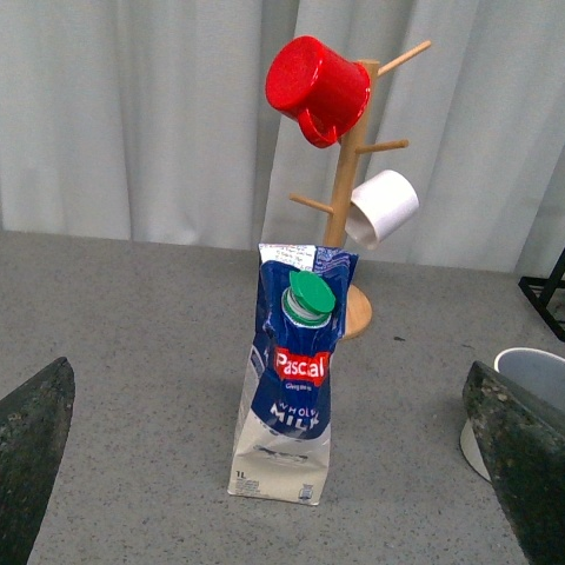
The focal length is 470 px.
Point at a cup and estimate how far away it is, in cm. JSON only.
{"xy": [316, 87], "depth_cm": 39.2}
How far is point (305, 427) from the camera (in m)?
0.29
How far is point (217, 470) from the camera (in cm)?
39.9
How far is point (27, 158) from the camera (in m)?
0.67
